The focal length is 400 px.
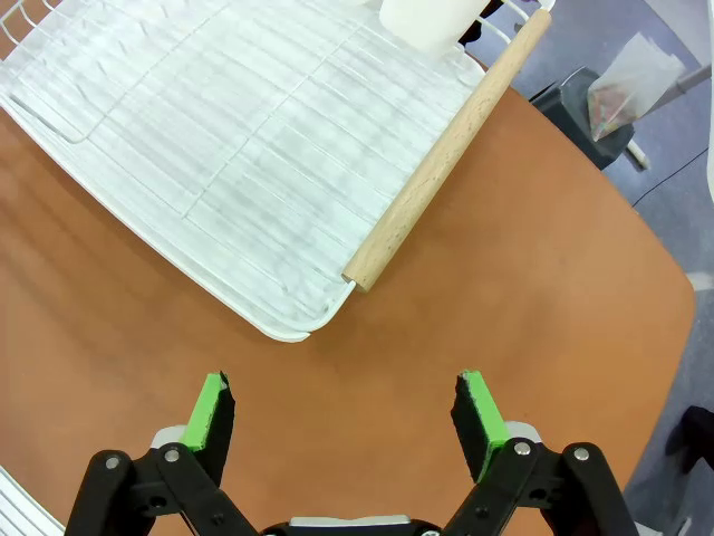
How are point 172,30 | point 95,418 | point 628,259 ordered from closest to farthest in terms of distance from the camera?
point 95,418, point 172,30, point 628,259

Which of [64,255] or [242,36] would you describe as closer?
[64,255]

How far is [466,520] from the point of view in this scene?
74 millimetres

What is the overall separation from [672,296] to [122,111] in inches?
24.19

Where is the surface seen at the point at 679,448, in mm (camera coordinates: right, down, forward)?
(1298, 699, 1142)

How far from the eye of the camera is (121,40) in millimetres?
298

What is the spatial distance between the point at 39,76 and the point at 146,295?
26.6cm

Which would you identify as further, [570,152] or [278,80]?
[570,152]

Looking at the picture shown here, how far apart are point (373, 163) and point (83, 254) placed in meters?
0.25

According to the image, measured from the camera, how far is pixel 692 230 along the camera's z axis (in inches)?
49.90

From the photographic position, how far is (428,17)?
0.30 meters

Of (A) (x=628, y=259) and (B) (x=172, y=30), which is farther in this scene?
(A) (x=628, y=259)

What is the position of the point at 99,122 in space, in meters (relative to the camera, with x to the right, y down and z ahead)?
(-0.227, -0.134, 0.287)

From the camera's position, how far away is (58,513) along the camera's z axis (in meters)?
0.24

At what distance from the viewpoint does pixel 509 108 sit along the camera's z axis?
36.3cm

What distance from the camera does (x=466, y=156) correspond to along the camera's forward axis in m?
0.34

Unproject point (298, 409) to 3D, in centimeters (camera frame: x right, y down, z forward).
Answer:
(-4.5, 10.1, 29.2)

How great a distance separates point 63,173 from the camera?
0.28m

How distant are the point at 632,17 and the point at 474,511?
2.50 meters

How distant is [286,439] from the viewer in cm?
28.7

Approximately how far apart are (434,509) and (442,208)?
0.846ft

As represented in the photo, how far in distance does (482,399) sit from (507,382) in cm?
23.2

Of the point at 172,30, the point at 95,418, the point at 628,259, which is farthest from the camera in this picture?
the point at 628,259
